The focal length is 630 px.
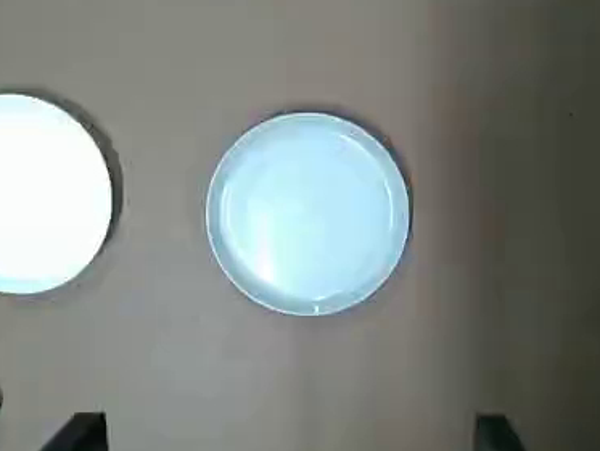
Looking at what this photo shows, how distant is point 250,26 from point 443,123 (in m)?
0.196

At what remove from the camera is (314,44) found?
563mm

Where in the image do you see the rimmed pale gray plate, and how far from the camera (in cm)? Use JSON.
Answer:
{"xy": [306, 211], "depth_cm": 57.9}

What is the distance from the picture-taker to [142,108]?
0.582 m

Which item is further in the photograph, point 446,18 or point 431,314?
point 431,314

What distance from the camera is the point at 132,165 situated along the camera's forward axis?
58.9 centimetres

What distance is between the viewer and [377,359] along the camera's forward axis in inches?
23.53

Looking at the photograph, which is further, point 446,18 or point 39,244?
point 39,244

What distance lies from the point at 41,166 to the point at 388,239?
0.327 metres

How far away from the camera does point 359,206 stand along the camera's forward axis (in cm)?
57.4

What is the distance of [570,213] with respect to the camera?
566 mm

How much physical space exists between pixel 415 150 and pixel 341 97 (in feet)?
0.273

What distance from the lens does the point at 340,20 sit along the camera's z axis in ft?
1.833

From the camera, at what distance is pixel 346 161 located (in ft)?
1.869

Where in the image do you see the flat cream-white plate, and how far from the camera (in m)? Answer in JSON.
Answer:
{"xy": [13, 190], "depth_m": 0.590}

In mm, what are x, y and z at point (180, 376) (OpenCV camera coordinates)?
(-115, 147, 614)

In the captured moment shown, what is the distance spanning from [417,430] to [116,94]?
0.429 meters

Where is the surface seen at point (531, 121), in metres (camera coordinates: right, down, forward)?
(0.211, -0.095, 0.558)
